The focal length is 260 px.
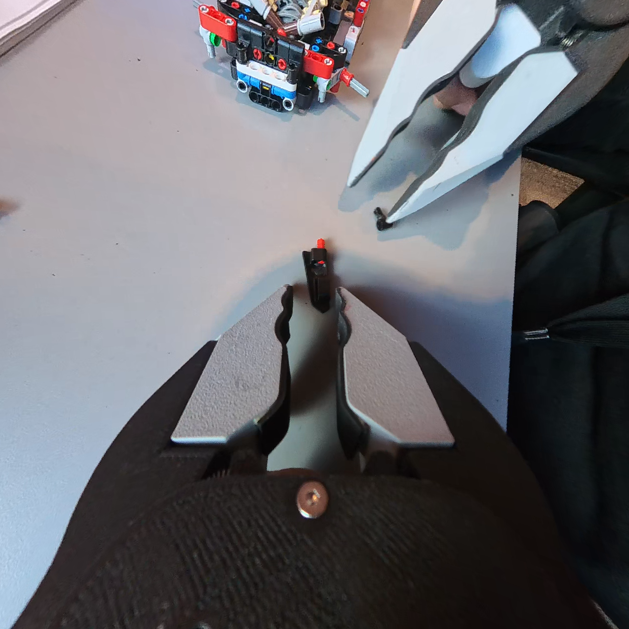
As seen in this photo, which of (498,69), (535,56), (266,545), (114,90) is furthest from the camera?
(114,90)

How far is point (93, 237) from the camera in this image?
0.142m

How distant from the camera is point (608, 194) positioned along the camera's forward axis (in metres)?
0.285

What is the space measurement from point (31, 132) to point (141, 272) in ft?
0.344

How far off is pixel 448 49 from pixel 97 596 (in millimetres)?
211

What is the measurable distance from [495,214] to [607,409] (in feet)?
0.481

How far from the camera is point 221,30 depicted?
16.4cm

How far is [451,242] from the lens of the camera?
18.7 centimetres

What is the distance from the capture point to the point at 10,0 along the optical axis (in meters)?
0.164

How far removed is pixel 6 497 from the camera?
10.9cm

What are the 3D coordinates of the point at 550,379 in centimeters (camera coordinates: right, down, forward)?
(17.4, 4.8, 19.5)

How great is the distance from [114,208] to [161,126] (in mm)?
64

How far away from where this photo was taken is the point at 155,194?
0.508ft

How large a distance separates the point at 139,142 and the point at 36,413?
156 millimetres

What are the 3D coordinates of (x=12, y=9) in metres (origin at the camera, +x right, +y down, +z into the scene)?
(-0.186, -0.187, 0.163)

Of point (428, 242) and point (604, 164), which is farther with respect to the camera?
point (604, 164)

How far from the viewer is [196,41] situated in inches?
7.43

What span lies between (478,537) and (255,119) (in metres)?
0.230

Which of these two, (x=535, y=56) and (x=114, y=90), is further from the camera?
(x=114, y=90)

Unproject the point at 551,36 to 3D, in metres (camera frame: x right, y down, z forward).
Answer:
(0.111, -0.130, 0.124)

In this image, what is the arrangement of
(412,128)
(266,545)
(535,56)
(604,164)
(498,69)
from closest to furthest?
(266,545) → (535,56) → (498,69) → (412,128) → (604,164)

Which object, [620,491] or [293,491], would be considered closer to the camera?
[293,491]

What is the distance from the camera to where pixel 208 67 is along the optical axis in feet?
0.607
